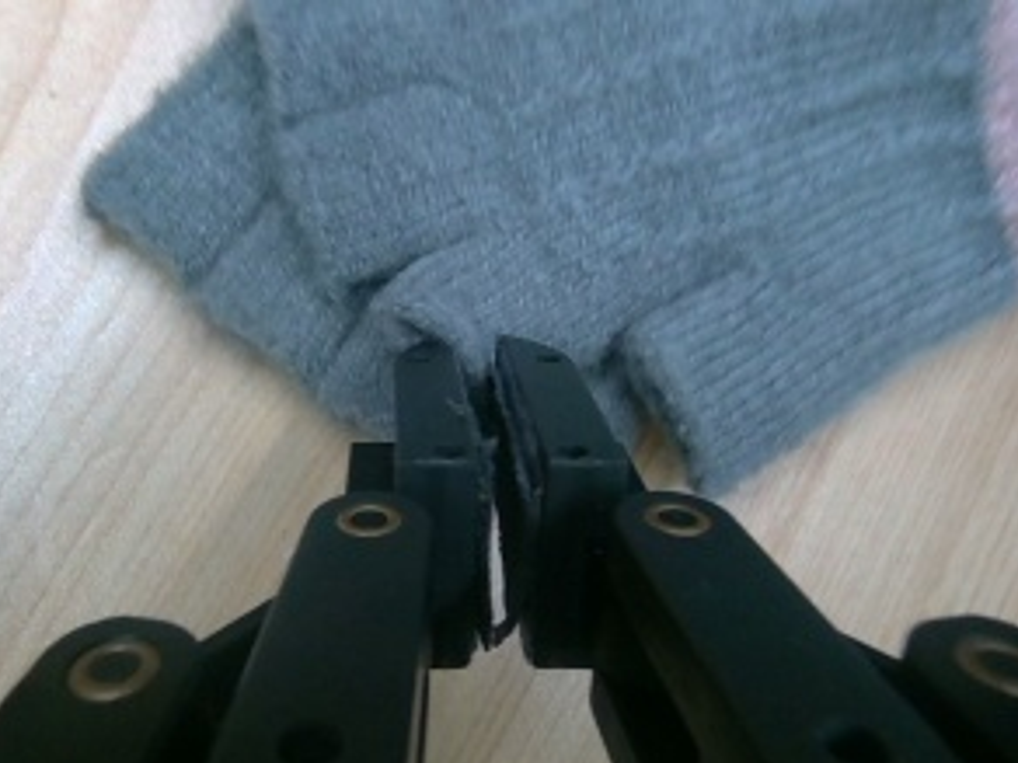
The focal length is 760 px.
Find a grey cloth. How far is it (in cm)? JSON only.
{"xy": [653, 182], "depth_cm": 10.8}
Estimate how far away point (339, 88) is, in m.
0.103
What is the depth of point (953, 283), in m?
0.118
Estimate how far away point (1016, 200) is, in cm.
12.9
